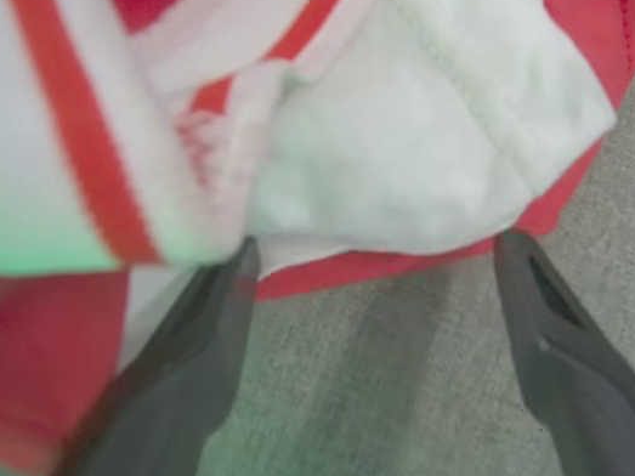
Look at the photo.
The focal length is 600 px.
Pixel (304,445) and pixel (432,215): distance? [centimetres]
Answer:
5.3 cm
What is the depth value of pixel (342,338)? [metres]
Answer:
0.123 m
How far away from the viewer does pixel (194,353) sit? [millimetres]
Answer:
81 mm
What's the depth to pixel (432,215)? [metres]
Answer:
0.095 m
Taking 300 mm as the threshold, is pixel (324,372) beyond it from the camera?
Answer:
No
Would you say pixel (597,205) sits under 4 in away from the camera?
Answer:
No
